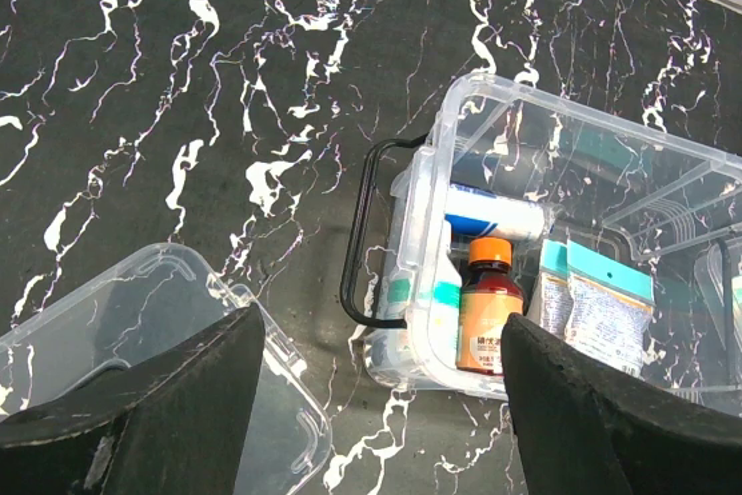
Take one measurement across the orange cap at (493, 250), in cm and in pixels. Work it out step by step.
Physical size: about 2.8 cm
Edge pixels: (470, 250), (511, 250)
Size in pixels = 511 - 470 = 41 px
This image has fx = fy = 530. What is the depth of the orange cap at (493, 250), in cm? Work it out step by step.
Distance from the camera = focal length * physical size / size in pixels = 530 * 2.8 / 41 = 36.2 cm
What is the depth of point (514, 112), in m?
0.29
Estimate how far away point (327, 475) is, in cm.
31.9
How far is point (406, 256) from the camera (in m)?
0.25
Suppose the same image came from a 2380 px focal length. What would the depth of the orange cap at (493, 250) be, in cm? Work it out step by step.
Distance from the camera = focal length * physical size / size in pixels = 2380 * 2.8 / 41 = 162.5 cm
